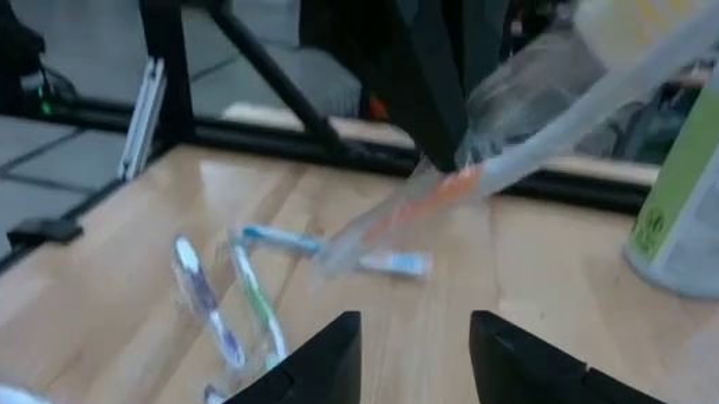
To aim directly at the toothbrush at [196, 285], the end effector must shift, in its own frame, down.
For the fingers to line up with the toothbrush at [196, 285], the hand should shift 16.0 centimeters to the left.
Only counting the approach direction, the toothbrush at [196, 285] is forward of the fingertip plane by 24.9 centimeters.
